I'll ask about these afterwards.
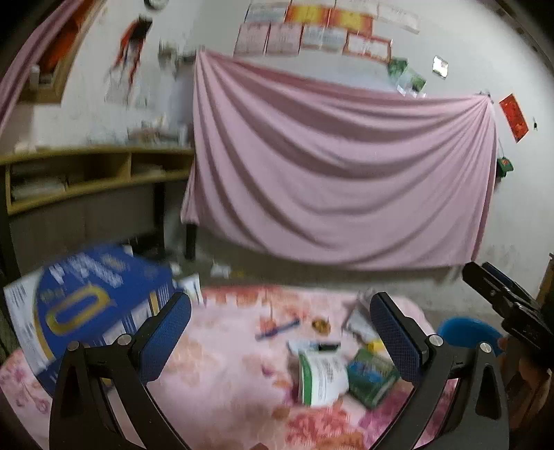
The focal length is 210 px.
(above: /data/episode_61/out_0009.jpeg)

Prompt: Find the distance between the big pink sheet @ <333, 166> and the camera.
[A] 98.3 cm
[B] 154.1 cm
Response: A

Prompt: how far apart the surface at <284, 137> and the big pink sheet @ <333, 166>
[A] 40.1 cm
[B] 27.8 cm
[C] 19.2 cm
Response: B

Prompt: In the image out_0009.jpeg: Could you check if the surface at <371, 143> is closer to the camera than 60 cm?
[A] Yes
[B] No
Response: B

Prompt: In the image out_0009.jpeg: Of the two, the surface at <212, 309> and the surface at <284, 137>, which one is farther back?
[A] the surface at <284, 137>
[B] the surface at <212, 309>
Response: A

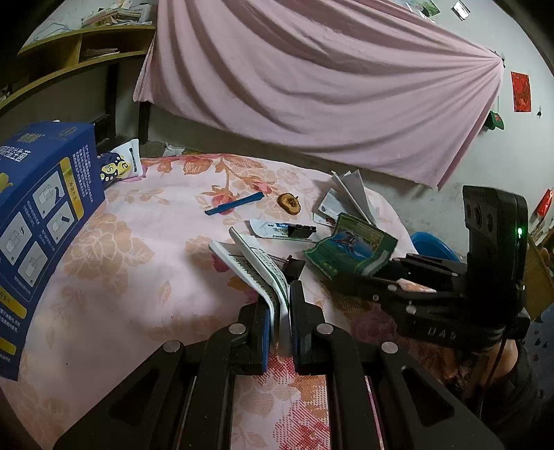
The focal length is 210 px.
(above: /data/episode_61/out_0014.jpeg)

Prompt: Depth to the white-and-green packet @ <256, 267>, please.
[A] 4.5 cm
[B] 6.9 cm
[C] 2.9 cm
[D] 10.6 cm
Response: D

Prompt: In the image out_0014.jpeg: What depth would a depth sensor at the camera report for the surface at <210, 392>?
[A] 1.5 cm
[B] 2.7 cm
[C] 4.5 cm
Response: C

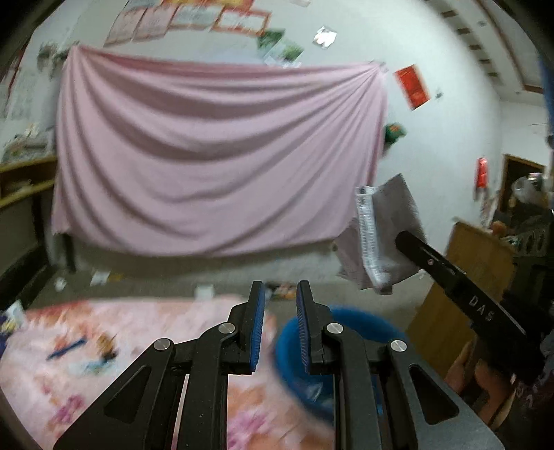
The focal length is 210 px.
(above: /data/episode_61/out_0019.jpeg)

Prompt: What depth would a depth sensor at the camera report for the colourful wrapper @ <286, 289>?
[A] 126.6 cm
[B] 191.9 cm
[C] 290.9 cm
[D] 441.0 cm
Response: A

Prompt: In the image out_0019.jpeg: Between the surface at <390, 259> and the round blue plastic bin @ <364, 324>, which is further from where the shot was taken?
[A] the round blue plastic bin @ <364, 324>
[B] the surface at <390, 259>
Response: A

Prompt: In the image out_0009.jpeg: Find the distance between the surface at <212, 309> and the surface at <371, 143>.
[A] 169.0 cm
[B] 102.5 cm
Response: B

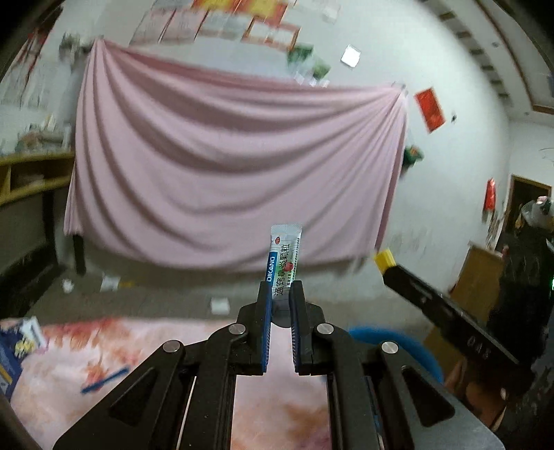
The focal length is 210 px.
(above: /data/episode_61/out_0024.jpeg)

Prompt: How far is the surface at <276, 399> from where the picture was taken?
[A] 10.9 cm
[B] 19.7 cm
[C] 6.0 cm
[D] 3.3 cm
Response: B

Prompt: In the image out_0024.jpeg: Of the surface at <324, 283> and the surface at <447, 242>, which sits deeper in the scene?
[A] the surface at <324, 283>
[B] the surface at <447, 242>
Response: B

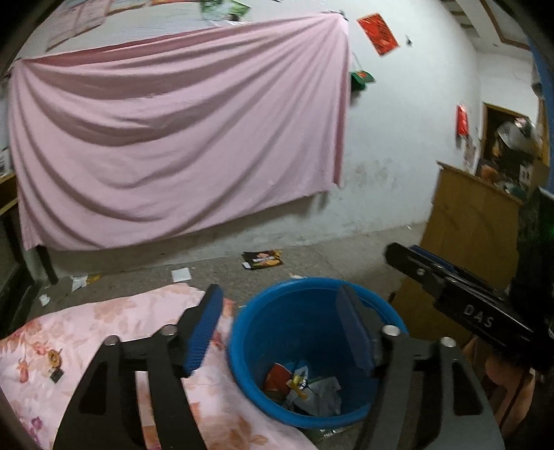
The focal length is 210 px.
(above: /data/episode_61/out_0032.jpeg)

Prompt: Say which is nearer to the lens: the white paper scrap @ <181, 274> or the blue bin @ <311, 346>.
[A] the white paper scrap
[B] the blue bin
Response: B

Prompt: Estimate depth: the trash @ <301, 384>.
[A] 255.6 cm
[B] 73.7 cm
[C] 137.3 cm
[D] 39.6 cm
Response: D

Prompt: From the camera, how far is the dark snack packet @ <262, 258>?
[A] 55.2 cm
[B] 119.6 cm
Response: B

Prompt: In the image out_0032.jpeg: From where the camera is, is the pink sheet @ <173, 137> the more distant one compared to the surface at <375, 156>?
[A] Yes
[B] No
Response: B

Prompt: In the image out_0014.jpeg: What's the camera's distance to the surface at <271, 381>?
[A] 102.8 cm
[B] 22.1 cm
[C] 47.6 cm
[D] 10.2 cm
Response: D

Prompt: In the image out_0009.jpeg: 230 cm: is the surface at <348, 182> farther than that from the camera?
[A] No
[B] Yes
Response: A

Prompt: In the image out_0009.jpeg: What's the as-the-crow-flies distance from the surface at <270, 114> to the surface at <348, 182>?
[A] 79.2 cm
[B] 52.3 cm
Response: B

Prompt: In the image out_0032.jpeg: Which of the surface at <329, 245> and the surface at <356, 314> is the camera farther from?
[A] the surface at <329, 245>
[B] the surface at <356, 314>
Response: A

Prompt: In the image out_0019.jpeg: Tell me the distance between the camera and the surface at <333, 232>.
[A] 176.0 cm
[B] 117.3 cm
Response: B

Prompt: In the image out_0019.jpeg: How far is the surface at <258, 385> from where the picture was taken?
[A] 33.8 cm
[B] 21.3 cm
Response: B

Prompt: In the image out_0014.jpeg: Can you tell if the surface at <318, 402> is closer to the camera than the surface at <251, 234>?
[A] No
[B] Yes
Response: B

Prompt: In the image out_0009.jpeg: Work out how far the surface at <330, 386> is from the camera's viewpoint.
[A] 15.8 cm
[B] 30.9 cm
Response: A

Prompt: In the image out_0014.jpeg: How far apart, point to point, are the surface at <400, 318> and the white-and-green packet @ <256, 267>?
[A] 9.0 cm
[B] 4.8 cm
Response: A

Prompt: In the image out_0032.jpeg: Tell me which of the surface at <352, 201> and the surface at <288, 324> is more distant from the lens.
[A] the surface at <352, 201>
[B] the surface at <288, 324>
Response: A

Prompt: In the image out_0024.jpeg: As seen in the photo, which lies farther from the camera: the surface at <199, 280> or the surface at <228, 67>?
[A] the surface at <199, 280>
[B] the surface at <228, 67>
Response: A

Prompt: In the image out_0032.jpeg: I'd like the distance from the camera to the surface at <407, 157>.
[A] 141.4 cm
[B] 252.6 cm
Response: A

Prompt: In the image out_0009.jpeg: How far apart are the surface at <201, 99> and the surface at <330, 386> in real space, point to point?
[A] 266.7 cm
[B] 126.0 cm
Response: B

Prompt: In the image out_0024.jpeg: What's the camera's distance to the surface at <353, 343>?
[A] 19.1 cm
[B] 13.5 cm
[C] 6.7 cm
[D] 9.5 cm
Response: C

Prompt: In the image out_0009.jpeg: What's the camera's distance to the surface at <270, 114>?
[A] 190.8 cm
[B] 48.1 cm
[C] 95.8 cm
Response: C

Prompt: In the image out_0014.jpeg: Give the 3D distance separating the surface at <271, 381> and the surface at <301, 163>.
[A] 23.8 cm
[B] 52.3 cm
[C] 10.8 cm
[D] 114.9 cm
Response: D

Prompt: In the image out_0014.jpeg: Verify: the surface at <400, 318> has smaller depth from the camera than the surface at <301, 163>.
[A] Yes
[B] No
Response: A

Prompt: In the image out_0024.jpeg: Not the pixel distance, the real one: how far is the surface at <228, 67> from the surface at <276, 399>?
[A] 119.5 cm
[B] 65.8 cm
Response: A

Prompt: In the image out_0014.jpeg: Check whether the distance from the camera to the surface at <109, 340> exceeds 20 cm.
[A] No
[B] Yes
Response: A

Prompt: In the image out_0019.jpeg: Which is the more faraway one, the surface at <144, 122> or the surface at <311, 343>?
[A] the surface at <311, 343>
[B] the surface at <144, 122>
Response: B

